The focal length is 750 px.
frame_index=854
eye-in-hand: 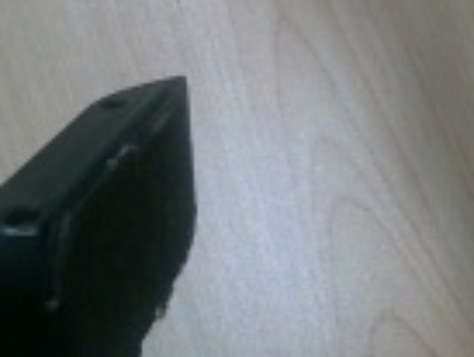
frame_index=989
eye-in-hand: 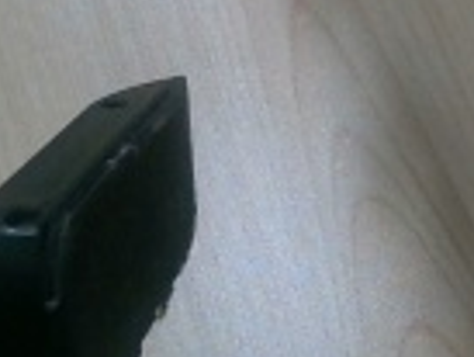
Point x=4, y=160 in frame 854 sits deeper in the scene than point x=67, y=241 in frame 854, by 128mm.
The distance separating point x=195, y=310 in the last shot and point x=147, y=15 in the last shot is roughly 66mm.
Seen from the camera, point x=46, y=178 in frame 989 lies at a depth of 78mm.
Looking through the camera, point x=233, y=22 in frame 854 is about 181mm away.
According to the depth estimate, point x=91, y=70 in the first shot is 192mm from the camera.
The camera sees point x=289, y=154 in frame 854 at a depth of 180mm.
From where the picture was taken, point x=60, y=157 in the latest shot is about 82mm away.
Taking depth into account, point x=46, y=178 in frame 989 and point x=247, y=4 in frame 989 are 98mm apart.
